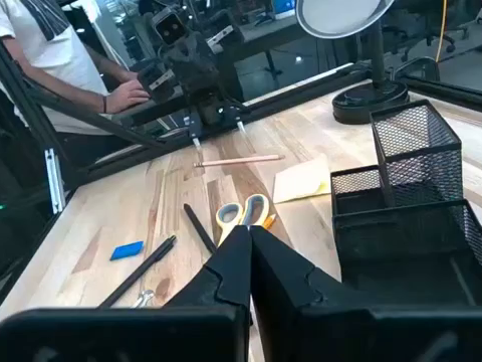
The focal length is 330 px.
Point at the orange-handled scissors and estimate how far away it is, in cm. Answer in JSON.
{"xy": [243, 214], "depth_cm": 42.2}
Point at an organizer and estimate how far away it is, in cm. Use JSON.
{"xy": [418, 172], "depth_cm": 25.0}
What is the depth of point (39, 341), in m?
0.04
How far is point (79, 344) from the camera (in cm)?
3.5
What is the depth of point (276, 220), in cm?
39.6
